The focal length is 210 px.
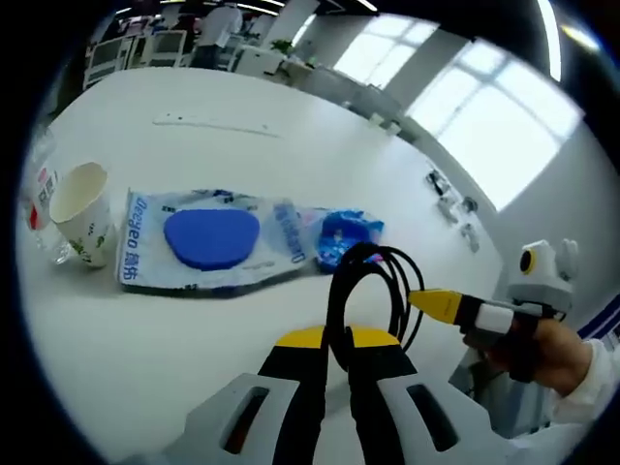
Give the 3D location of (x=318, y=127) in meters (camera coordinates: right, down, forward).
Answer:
(-0.037, -0.339, 0.562)

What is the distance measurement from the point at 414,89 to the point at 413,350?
118.28 inches

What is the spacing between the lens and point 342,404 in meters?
0.158

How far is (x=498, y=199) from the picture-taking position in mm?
1573

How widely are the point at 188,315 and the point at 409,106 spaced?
2.982m

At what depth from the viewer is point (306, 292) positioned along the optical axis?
8.83 inches

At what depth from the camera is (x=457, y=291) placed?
16.56 inches

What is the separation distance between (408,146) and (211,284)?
1.481m

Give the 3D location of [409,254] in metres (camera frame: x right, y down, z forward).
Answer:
(0.157, 0.031, 0.388)

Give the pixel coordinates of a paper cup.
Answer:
(82, 213)

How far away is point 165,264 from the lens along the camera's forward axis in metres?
0.145

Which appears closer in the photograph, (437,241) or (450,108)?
(437,241)

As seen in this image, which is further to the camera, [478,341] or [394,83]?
[394,83]

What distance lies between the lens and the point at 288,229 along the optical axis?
23.7 centimetres

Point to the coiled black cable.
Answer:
[366, 291]

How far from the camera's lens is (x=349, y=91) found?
1785mm

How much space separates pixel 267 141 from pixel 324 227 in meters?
0.247

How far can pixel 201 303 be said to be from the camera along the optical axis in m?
0.155

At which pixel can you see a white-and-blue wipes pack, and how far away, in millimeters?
(209, 242), 182 millimeters

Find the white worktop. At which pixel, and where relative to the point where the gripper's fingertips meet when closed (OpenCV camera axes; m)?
[291,145], offset (-0.082, -0.250, 0.282)

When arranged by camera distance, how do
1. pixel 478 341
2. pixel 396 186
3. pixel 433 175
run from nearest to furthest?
1. pixel 478 341
2. pixel 396 186
3. pixel 433 175
